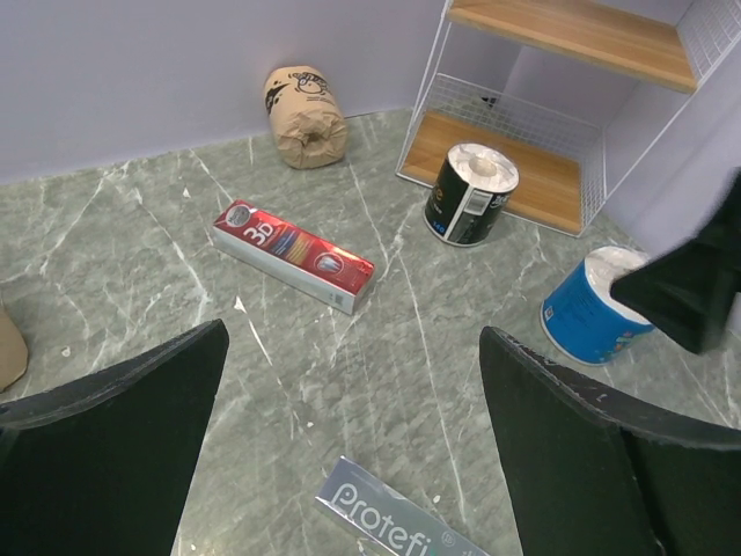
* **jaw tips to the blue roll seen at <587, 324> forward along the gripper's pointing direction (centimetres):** 20.9
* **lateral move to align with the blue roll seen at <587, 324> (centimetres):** 25.1 to the right
